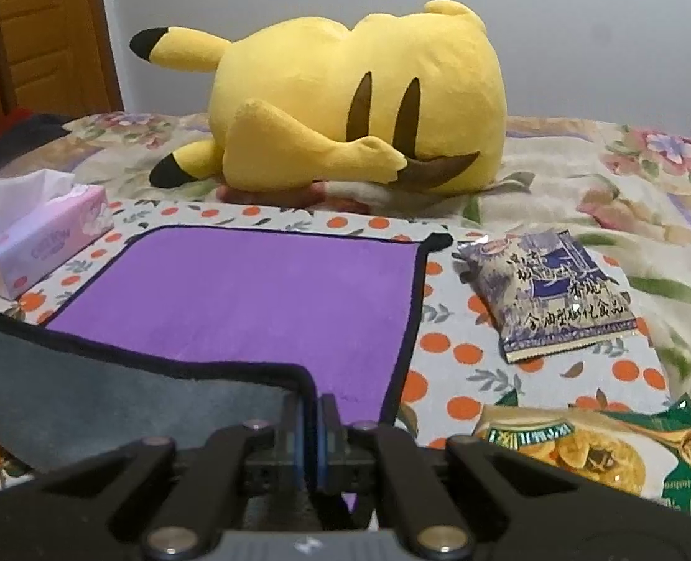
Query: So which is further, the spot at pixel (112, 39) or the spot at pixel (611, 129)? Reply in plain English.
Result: That's the spot at pixel (112, 39).
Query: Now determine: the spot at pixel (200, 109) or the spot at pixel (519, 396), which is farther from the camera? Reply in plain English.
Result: That's the spot at pixel (200, 109).
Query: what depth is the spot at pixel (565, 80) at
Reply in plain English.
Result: It's 1.342 m away.
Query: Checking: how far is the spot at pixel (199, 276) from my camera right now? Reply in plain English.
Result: About 0.393 m.
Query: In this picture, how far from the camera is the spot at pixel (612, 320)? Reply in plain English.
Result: Estimated at 0.309 m.
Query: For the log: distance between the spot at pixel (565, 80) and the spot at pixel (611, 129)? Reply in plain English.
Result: Just about 0.775 m.
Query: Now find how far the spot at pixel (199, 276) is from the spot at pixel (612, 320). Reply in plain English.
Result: Around 0.346 m, point to point.
